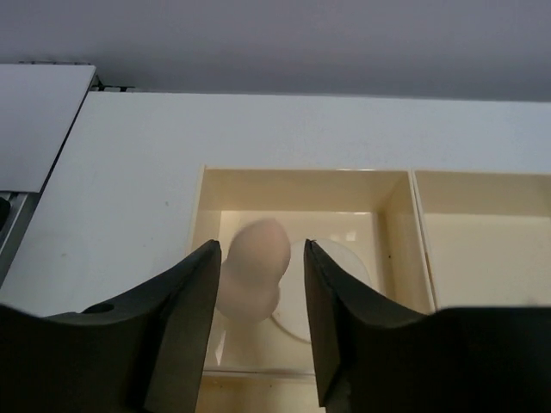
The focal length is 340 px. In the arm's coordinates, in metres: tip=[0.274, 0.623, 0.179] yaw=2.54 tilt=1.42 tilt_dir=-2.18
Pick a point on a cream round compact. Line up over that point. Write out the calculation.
Cream round compact: at (294, 294)
Where the gripper would land: (269, 323)
Gap right in the picture ~ 0.021 m
Gap up in the picture ~ 0.021 m
Picture right, in the arm's axes = (cos(yaw), sin(yaw)) = (cos(2.54), sin(2.54)) = (-0.824, 0.566)
Picture up, in the arm's axes = (-sin(yaw), cos(yaw)) = (-0.566, -0.824)
Move = gap right * picture right + gap up * picture up = 0.021 * (-0.824, 0.566) + 0.021 * (-0.566, -0.824) = (-0.029, -0.005) m
Target = tip + move = (0.274, 0.623) + (-0.029, -0.005) = (0.245, 0.618) m
Length of the move = sqrt((-0.029)**2 + (-0.005)**2) = 0.029 m
Lined up already (within 0.02 m)? 0.029 >= 0.02, so no
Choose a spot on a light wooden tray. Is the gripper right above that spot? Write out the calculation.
Light wooden tray: at (301, 175)
Where the gripper would land: (269, 323)
Gap right in the picture ~ 0.027 m
Gap up in the picture ~ 0.102 m
Picture right, in the arm's axes = (cos(yaw), sin(yaw)) = (cos(2.54), sin(2.54)) = (-0.824, 0.566)
Picture up, in the arm's axes = (-sin(yaw), cos(yaw)) = (-0.566, -0.824)
Move = gap right * picture right + gap up * picture up = 0.027 * (-0.824, 0.566) + 0.102 * (-0.566, -0.824) = (-0.080, -0.069) m
Target = tip + move = (0.274, 0.623) + (-0.080, -0.069) = (0.194, 0.554) m
Length of the move = sqrt((-0.080)**2 + (-0.069)**2) = 0.106 m
Lined up (within 0.02 m)? 0.106 >= 0.02, so no
